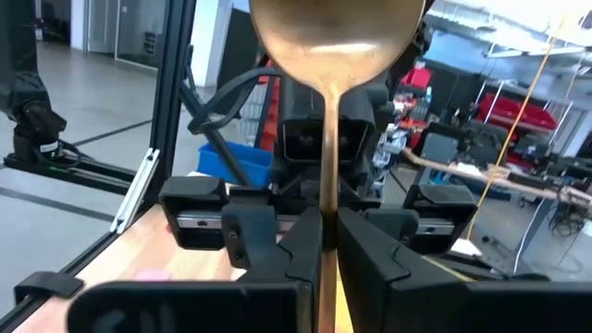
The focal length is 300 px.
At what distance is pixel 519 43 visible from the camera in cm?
422.2

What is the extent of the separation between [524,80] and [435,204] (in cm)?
546.2

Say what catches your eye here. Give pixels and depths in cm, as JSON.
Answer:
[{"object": "wooden spoon", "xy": [332, 55], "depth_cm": 10.7}]

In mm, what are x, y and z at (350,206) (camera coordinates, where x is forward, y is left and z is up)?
(183, -32, -23)

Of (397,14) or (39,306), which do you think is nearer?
(397,14)

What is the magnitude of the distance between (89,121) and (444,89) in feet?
15.045

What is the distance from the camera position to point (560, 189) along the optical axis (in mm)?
2234

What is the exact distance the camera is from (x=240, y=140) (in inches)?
115.61

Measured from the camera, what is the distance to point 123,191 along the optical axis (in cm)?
56.5

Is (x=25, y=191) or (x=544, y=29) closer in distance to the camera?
(x=25, y=191)

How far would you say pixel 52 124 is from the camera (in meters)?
0.539

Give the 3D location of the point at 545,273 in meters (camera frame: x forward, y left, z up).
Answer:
(2.588, -2.165, -0.918)

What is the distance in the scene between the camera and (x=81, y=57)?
17.048 feet

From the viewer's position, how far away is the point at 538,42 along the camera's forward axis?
4162mm

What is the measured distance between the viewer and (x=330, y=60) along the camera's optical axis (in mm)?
107

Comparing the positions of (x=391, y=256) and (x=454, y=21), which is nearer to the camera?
(x=391, y=256)

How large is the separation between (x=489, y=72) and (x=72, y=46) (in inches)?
272.94

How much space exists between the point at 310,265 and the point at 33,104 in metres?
0.650
